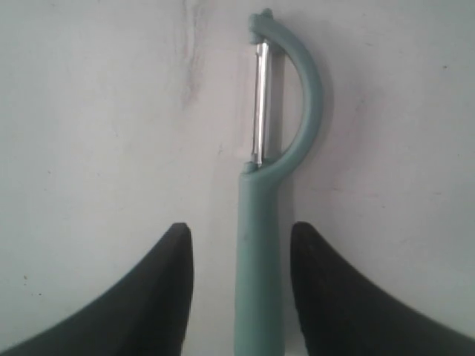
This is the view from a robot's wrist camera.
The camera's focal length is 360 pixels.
[request] How far should I advance the hand so its fingertips are level with the peeler seen at (257, 317)? A rough figure will do. Reply in plain English.
[reply] Approximately 0.03 metres.
[request] What left-right and up-down translation of the end effector aligns it with the peeler seen at (257, 317), leaving depth alone? A rough figure will do. Reply in plain English.
[reply] The move is 0.01 metres right and 0.05 metres down.
